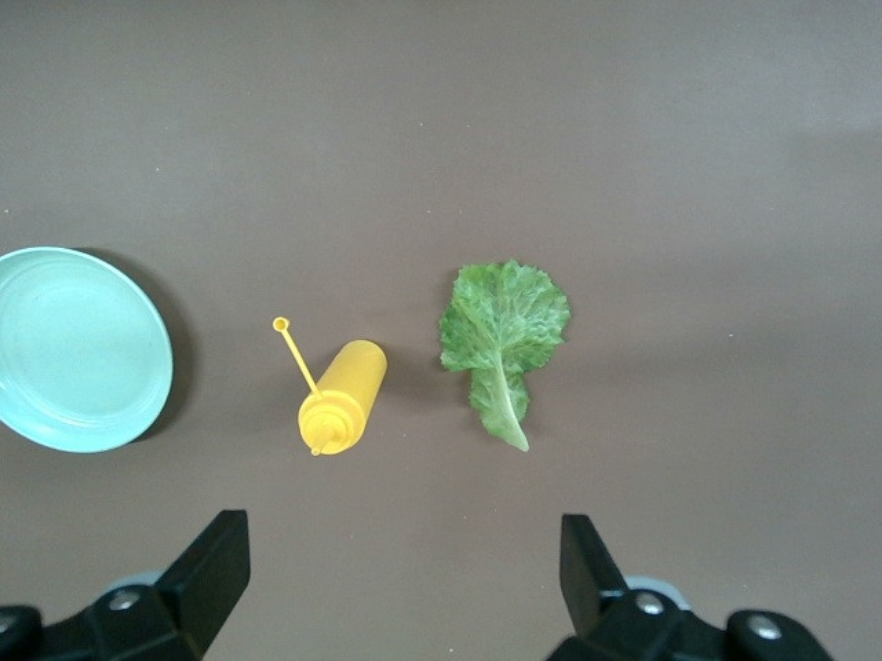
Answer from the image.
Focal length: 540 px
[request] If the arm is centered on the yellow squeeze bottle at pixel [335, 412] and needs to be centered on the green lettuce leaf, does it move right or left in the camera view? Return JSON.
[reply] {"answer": "right"}
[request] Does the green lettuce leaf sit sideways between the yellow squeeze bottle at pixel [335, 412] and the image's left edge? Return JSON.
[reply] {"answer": "no"}
